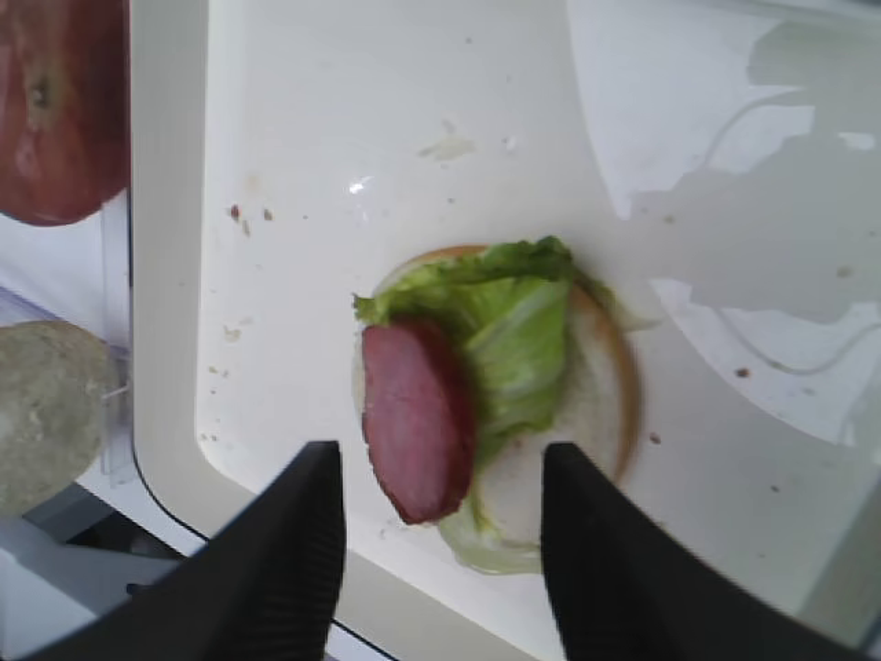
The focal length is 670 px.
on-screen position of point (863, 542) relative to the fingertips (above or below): below
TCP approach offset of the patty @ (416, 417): 5 cm
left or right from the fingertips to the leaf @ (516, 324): right
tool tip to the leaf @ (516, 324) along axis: 5 cm
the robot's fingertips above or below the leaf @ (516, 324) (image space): below
